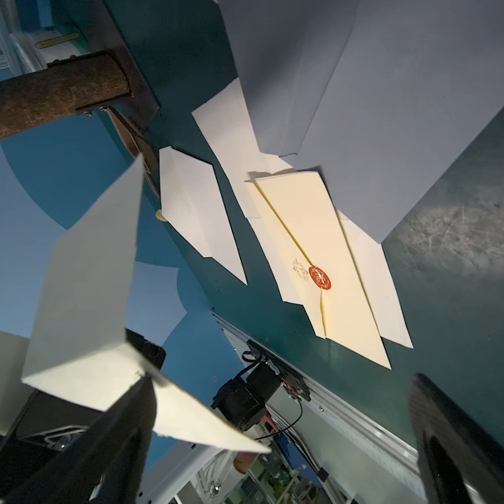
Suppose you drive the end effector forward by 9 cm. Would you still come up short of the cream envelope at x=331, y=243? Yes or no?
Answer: Yes
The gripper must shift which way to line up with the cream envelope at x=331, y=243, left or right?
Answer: Right
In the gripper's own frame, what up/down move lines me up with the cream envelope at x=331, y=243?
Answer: 3.4 cm down
